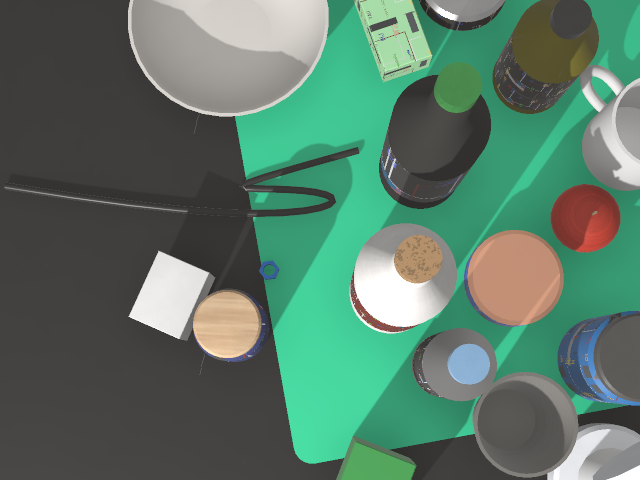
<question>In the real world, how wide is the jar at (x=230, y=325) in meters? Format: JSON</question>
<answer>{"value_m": 0.064}</answer>
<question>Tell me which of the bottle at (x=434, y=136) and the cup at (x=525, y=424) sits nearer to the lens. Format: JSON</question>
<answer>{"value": "bottle"}</answer>
